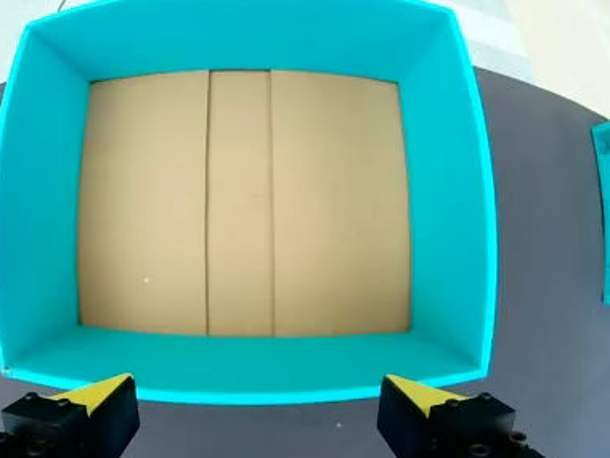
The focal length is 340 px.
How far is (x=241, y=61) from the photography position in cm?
32.0

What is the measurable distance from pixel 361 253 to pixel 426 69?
19.6 cm

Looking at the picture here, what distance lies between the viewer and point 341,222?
1.122ft

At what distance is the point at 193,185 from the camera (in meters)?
0.323

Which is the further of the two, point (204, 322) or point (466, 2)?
point (466, 2)

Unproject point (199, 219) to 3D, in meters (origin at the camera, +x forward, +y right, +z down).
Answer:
(0.323, -0.103, -0.010)

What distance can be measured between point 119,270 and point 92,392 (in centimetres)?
26.6

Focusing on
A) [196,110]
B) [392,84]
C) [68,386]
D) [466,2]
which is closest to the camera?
[68,386]

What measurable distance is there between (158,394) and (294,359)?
4.54 inches

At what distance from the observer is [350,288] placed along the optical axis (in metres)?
0.339

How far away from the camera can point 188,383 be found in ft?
0.653

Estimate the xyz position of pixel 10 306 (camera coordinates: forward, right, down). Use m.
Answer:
(0.181, -0.222, 0.056)

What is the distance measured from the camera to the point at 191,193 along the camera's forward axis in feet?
1.059

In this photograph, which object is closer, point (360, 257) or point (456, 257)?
point (456, 257)

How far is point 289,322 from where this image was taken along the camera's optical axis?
328 millimetres

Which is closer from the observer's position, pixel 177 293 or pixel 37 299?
pixel 37 299

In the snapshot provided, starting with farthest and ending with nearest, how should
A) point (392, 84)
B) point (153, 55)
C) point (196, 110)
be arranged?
point (392, 84) → point (196, 110) → point (153, 55)

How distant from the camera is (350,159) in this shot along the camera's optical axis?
1.140 feet

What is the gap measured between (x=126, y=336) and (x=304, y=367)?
18.0 cm

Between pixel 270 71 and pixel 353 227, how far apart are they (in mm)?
189

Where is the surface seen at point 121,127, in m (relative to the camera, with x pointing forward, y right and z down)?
(0.316, -0.193, -0.113)

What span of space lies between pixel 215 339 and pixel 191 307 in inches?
1.63

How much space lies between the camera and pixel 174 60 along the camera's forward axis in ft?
0.991
